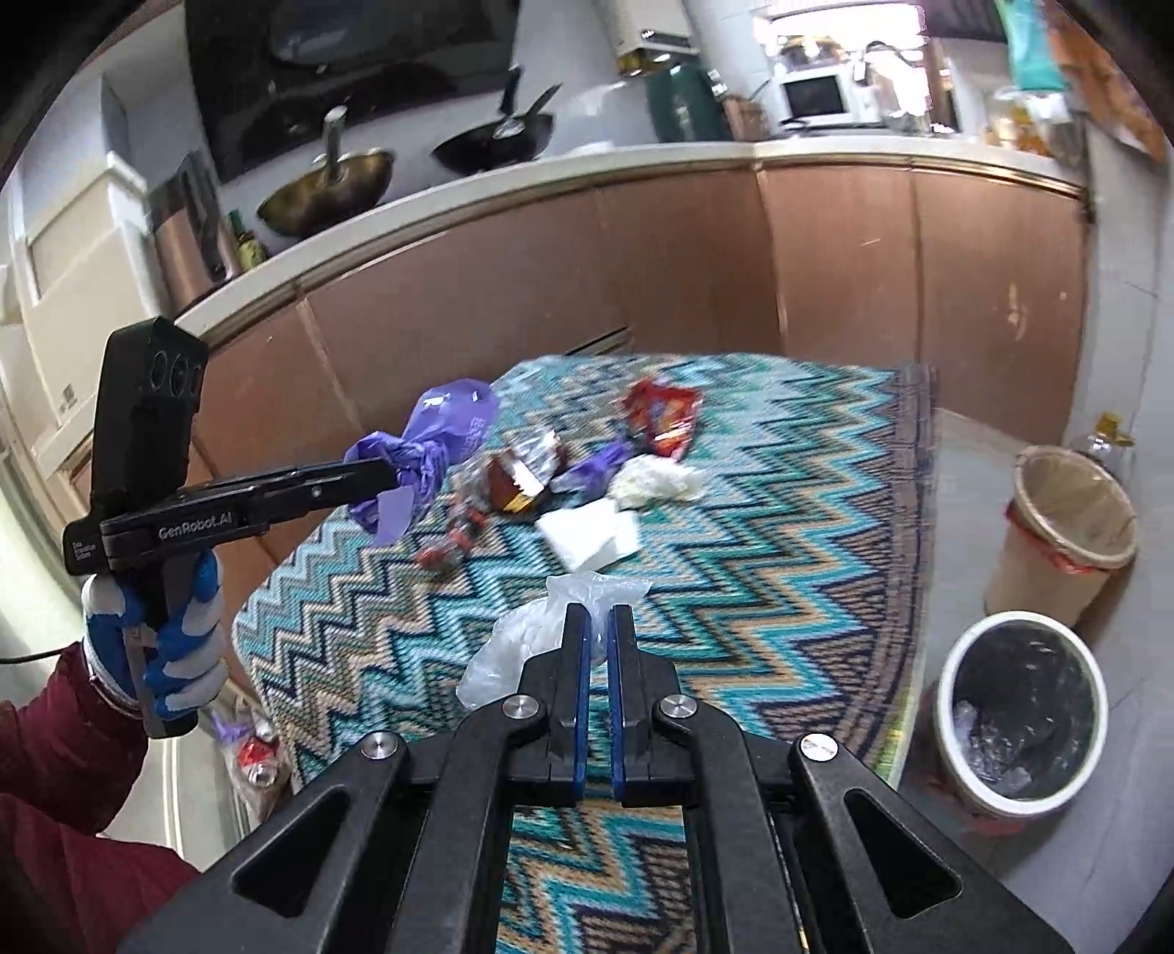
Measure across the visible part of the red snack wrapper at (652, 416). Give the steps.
Actual size ≈ 6.8 cm
Edges: (625, 410), (696, 427)
Apparent size = √((696 − 625)² + (427 − 410)²) = 73 px
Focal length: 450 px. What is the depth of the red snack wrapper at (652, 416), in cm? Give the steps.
Distance = focal length × actual size ÷ apparent size = 450 × 6.8 ÷ 73 = 41.9 cm
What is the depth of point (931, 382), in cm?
35.8
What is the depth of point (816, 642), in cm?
22.3
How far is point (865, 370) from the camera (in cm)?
42.5
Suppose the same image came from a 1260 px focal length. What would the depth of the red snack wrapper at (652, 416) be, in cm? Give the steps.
Distance = focal length × actual size ÷ apparent size = 1260 × 6.8 ÷ 73 = 117.4 cm
